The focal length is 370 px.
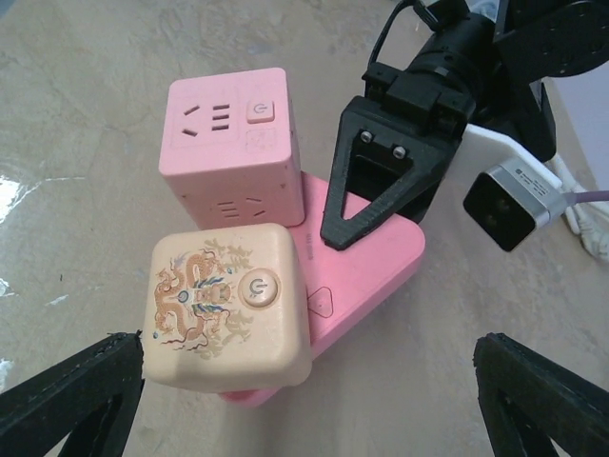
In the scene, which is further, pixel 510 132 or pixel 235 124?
pixel 510 132

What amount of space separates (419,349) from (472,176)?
0.460ft

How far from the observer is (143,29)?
325mm

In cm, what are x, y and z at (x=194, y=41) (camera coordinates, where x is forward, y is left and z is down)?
(34.3, 10.2, -17.2)

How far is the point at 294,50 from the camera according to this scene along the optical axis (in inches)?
15.58

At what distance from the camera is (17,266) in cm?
20.8

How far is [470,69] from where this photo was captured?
0.746 ft

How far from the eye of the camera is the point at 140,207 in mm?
252

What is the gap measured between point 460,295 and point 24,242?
1.076 ft

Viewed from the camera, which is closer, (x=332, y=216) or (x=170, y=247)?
(x=170, y=247)

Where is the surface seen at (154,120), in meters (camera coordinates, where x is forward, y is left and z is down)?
(0.287, 0.116, -0.082)

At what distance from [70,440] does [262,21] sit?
1.355 feet

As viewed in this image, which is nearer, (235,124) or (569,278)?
(235,124)

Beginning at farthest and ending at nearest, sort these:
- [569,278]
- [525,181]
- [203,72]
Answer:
[569,278], [203,72], [525,181]

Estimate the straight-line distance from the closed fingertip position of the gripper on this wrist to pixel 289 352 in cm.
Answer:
3.0

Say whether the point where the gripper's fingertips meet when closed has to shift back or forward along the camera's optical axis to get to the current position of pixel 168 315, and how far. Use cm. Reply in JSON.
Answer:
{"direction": "forward", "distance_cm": 3.4}

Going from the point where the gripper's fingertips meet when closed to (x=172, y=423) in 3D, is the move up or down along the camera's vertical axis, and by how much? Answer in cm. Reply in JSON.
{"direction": "down", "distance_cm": 7.5}

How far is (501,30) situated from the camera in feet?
0.707

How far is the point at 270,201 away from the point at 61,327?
0.138 meters

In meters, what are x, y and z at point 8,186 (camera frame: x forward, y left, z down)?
(0.225, 0.181, -0.025)

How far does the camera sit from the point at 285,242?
0.141m

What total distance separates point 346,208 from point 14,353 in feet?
0.621

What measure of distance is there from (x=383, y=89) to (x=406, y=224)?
0.078 m

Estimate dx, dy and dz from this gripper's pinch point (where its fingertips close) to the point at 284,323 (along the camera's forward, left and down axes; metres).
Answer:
(0.031, 0.008, -0.001)

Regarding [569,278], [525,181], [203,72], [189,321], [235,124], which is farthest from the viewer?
[569,278]

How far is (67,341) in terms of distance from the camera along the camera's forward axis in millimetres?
201

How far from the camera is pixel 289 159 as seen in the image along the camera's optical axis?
6.24 inches
